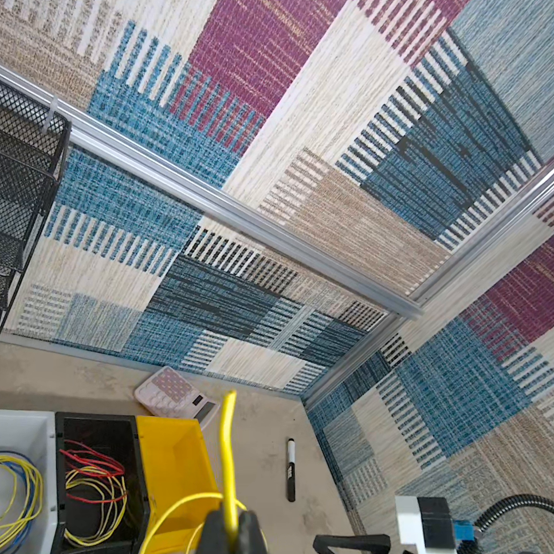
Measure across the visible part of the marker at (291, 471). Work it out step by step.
Actual span ≈ 13.4 cm
Endpoints: (291, 438), (291, 501)
Span in pixels = 501 − 438 = 63 px
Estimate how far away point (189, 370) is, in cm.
90.3
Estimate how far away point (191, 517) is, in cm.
63.3
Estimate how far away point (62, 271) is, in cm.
64.5
